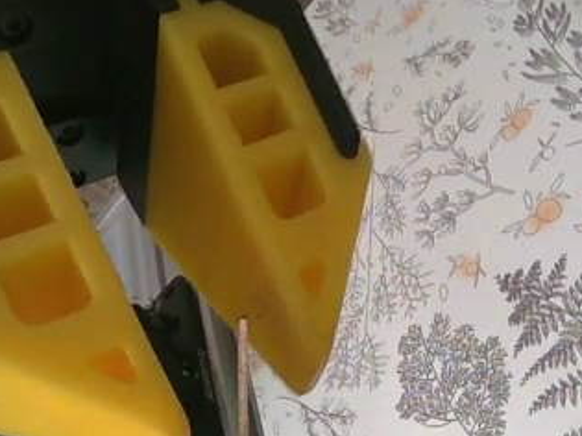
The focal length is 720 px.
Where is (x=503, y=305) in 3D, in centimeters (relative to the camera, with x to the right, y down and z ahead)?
(9.3, 3.9, 32.4)

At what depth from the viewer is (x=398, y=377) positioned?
351 mm

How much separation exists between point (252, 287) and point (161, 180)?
0.111 feet

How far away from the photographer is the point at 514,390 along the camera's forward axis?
0.989 feet

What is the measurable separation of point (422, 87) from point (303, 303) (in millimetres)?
345

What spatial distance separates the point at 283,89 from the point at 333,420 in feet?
0.920

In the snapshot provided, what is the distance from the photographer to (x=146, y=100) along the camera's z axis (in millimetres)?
133

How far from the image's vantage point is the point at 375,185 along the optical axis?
426 mm

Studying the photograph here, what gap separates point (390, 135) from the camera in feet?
1.431

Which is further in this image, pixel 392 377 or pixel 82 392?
pixel 392 377

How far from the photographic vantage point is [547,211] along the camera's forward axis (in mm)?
329

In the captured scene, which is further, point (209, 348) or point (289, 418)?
point (209, 348)

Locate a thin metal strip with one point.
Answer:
(241,427)

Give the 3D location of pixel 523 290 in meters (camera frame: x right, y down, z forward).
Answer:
(0.100, 0.032, 0.320)

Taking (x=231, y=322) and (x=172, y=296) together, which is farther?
(x=172, y=296)

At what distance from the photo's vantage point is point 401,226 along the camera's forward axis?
1.296 ft

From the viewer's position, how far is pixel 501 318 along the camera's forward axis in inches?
12.65
